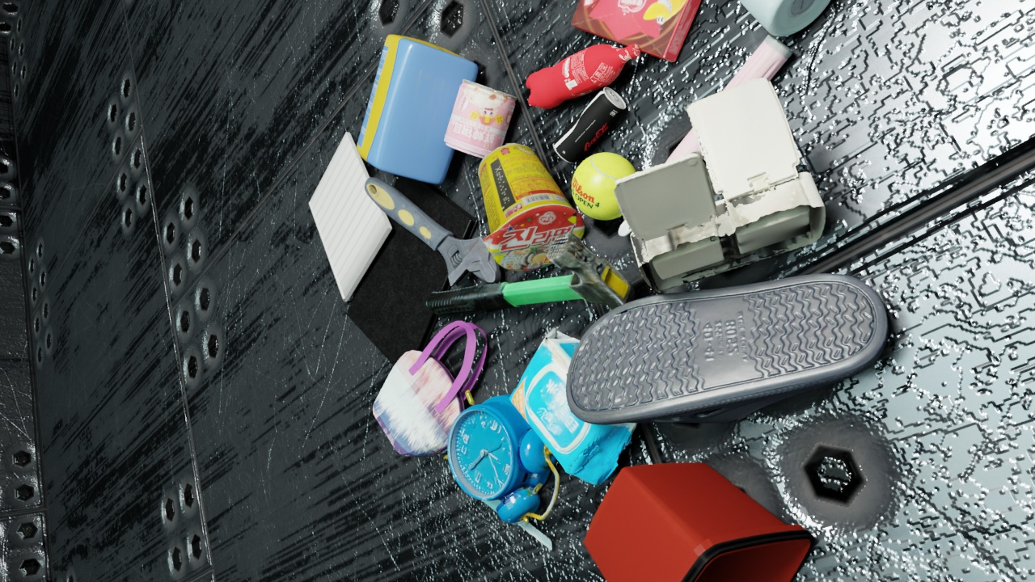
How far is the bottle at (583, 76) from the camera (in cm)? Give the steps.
Opposite edges: (527, 100), (640, 48)
True span ~ 12.7 cm
Apparent span = sqrt((640 - 527)**2 + (100 - 48)**2) = 124 px
Focal length ~ 740 px
Distance = focal length * true span / apparent span = 740 * 12.7 / 124 = 75.8 cm
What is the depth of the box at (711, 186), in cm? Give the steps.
Opposite edges: (622, 213), (802, 155)
True span ~ 14.5 cm
Apparent span = sqrt((802 - 622)**2 + (213 - 155)**2) = 189 px
Distance = focal length * true span / apparent span = 740 * 14.5 / 189 = 56.8 cm
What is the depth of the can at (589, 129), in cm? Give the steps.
Opposite edges: (618, 93), (560, 158)
True span ~ 8.9 cm
Apparent span = sqrt((618 - 560)**2 + (158 - 93)**2) = 87 px
Distance = focal length * true span / apparent span = 740 * 8.9 / 87 = 75.7 cm
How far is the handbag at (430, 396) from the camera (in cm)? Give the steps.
Opposite edges: (464, 320), (400, 454)
True span ~ 17.9 cm
Apparent span = sqrt((464 - 400)**2 + (454 - 320)**2) = 148 px
Distance = focal length * true span / apparent span = 740 * 17.9 / 148 = 89.5 cm
